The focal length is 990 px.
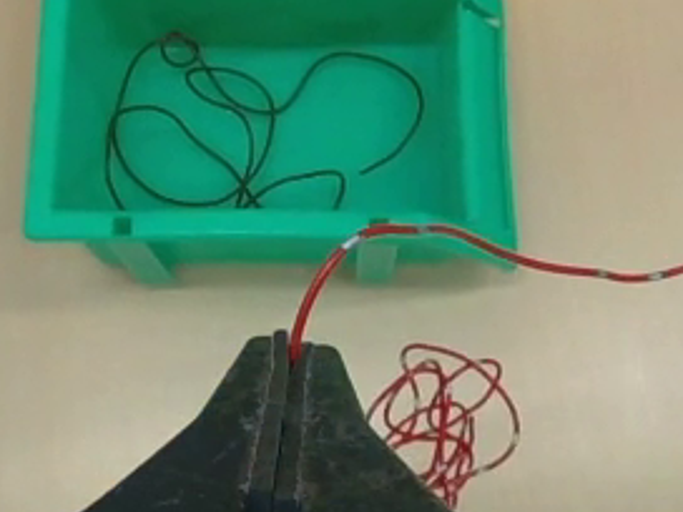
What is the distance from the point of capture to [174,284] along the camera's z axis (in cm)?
41.4

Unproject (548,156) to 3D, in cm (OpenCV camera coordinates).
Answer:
(8.9, -4.3, 42.6)

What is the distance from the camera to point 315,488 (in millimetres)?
88

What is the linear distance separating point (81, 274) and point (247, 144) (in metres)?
0.090

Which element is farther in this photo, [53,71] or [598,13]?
[598,13]

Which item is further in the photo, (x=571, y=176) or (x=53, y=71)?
(x=571, y=176)

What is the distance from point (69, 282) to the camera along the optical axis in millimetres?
415

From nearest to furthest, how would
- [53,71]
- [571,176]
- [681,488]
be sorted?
[53,71], [681,488], [571,176]

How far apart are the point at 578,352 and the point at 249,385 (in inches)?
12.06

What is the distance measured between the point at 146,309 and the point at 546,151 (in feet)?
0.603

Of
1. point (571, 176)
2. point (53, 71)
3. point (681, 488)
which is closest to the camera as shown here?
point (53, 71)

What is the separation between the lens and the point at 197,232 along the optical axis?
33.7 centimetres

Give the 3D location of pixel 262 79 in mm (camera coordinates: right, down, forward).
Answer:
(-35, -78, 431)

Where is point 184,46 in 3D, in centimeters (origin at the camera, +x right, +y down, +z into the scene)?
(-6.9, -9.2, 42.8)

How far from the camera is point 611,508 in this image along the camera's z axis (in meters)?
0.391

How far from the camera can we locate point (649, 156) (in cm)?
42.5

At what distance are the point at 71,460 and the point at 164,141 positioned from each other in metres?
0.139

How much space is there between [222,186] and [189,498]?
0.339 meters

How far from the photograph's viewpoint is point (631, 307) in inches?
16.14

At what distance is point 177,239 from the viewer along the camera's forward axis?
340mm

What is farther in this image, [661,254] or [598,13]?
[598,13]

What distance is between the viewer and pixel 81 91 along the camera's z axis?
14.58 inches

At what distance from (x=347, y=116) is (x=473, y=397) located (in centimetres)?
13.1
